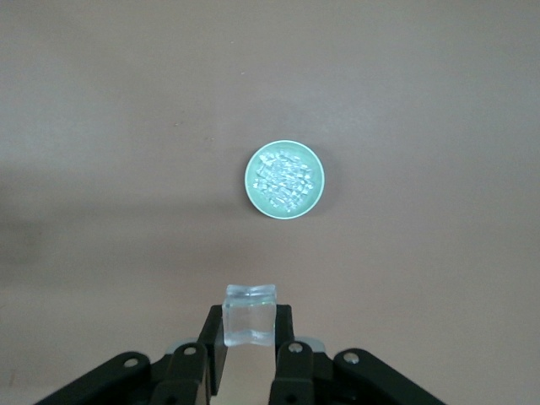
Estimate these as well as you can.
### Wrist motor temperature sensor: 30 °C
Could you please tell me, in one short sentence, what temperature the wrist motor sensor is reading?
The wrist motor sensor reads 30 °C.

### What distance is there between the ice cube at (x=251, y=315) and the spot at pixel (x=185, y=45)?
21.9 inches.

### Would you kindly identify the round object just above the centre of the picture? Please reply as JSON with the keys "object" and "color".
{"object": "bowl", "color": "mint green"}

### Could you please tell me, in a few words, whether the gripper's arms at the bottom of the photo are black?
Yes, they are black.

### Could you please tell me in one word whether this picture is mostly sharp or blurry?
Sharp

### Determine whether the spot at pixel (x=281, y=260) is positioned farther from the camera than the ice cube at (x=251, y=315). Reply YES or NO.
YES.

